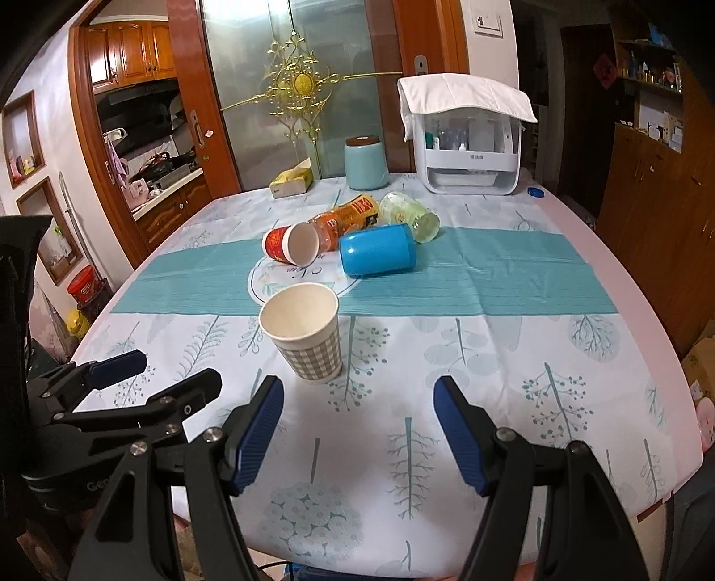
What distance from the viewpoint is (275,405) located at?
0.348ft

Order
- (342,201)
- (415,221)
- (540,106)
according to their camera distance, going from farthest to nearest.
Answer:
(540,106), (342,201), (415,221)

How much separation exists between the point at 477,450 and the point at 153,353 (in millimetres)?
436

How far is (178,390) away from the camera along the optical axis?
0.368 feet

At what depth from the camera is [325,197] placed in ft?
2.140

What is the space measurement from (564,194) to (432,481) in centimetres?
322.6

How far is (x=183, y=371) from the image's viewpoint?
11.78 inches

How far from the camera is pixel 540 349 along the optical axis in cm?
26.0

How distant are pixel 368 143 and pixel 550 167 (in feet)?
9.225

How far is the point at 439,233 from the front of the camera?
0.459 meters

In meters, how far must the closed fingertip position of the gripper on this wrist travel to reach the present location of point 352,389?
0.141

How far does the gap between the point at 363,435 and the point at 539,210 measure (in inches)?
23.69

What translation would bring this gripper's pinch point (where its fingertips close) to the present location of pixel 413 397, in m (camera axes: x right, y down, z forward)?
(0.051, 0.049, 0.119)

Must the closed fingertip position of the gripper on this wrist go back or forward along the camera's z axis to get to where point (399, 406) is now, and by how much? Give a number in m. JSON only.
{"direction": "forward", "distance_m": 0.114}

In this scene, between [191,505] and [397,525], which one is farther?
[397,525]

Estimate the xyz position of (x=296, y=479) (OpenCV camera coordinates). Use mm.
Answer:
(-53, 149, 200)

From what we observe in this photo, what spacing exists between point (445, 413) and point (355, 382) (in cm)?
17.5

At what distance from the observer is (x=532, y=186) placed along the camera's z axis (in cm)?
61.4

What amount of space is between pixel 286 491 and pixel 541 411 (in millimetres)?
248

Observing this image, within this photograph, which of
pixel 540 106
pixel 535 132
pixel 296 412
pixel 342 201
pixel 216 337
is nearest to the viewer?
pixel 296 412

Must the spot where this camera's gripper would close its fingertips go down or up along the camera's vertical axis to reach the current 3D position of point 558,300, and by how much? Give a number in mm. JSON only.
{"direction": "up", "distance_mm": 46}

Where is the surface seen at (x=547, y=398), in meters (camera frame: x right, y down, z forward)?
(0.191, 0.092, 0.217)

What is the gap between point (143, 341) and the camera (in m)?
0.350

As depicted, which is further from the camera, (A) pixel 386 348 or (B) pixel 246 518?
(A) pixel 386 348

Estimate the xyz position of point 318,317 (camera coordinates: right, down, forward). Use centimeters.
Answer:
(-3.9, 0.9, 26.3)

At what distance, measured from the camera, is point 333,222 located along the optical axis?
422 mm

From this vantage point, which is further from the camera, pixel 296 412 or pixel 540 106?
pixel 540 106
